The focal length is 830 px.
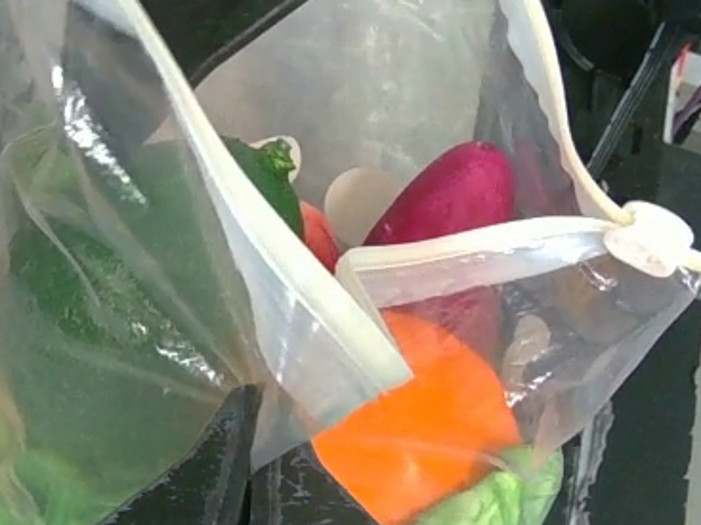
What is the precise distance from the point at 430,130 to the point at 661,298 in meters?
0.235

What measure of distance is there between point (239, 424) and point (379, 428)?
0.057 m

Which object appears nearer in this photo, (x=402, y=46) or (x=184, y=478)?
(x=184, y=478)

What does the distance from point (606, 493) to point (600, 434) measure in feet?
0.085

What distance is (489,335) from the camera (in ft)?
0.583

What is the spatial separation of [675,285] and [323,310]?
9.5cm

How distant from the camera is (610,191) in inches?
15.83

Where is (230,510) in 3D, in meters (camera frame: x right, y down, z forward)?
(-0.013, 0.027, 0.089)

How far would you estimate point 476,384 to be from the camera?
0.177 metres

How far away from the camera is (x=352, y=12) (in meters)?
0.406

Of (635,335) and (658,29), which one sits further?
(658,29)

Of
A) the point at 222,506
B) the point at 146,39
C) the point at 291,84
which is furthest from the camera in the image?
the point at 291,84

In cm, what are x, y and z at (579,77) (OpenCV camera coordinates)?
(10.8, -8.7, 40.5)

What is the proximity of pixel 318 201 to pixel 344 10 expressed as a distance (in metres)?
0.098

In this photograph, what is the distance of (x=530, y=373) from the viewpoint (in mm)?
181

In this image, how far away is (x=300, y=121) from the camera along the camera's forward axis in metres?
0.386

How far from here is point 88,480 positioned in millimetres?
165

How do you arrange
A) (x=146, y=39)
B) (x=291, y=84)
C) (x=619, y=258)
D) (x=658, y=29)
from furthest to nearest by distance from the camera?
(x=291, y=84)
(x=658, y=29)
(x=619, y=258)
(x=146, y=39)

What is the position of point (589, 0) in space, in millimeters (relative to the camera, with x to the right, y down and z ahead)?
(107, -117, 386)

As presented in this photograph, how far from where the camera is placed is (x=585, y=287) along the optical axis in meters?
0.175

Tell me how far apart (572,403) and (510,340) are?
23 mm

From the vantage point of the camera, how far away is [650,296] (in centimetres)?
17.5

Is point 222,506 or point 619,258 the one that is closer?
point 222,506
